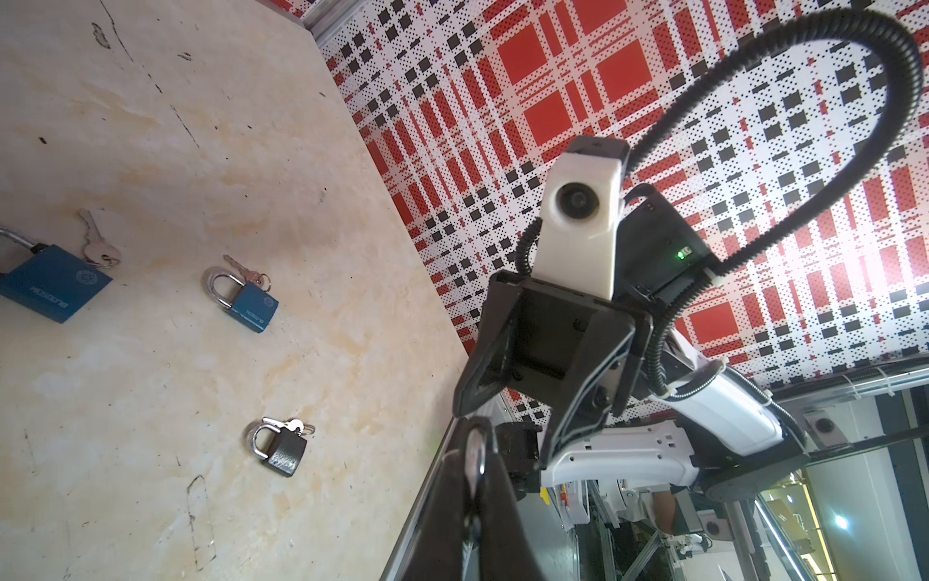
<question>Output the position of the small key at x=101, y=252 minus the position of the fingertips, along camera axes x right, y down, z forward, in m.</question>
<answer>(-0.271, -0.075, 0.146)</answer>
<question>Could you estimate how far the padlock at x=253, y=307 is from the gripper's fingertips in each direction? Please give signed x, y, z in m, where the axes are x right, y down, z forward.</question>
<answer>(-0.209, -0.033, 0.219)</answer>
